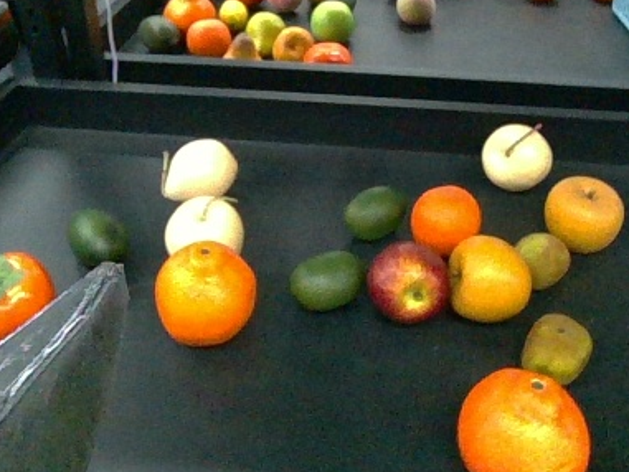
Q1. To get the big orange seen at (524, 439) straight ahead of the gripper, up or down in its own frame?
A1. down

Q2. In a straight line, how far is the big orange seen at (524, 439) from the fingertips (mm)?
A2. 445 mm

